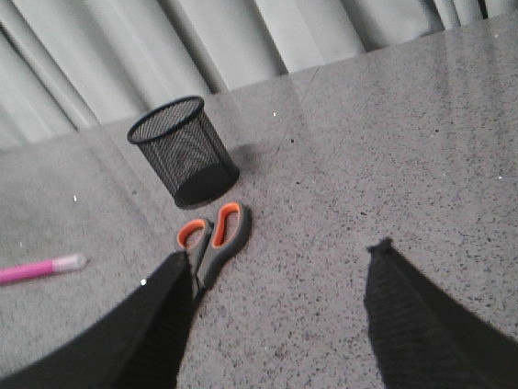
### What lateral offset separates the bin seen at 184,153 from the gripper's fingertips?
The arm's lateral step to align the jaws with the bin seen at 184,153 is 10.0 cm to the left.

### What lateral offset separates the scissors seen at 215,234 from the gripper's fingertips?
The arm's lateral step to align the jaws with the scissors seen at 215,234 is 6.0 cm to the left.

### From where this photo was taken, how far away is the bin seen at 184,153?
The bin seen at 184,153 has a depth from the camera of 47.7 cm.

